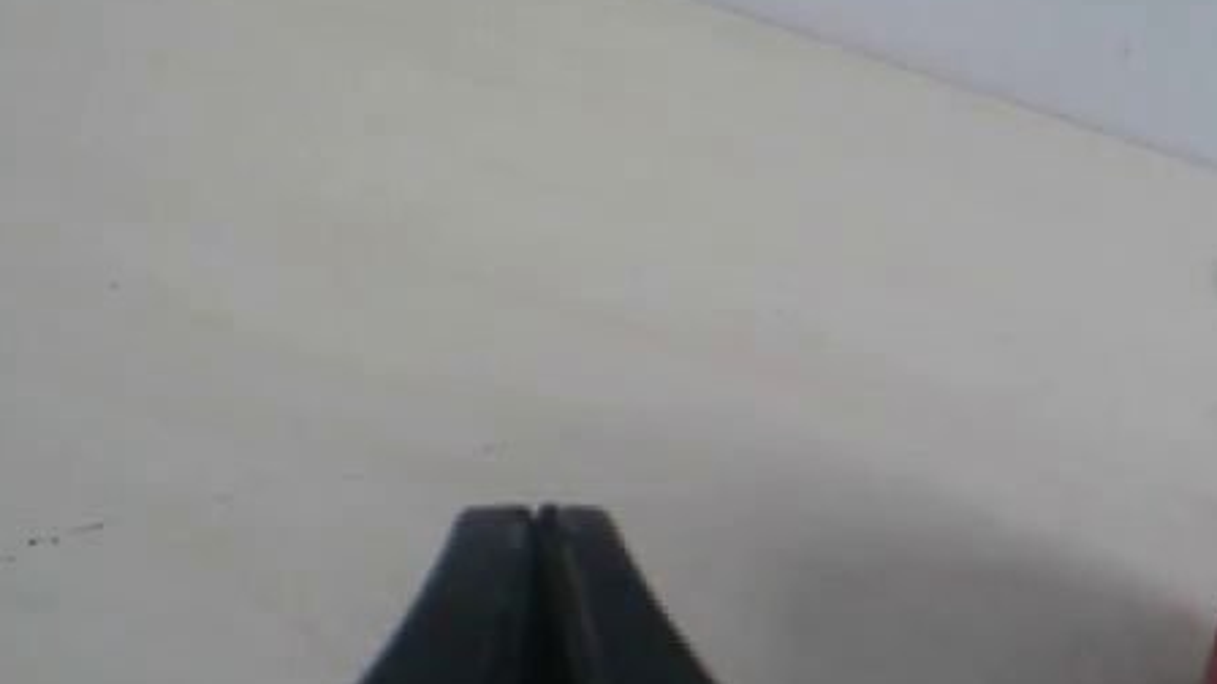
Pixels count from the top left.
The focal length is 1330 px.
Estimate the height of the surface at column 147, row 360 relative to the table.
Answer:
0.0 in
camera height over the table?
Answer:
10.4 in
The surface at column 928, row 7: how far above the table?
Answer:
1.4 in
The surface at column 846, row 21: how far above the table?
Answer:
0.6 in
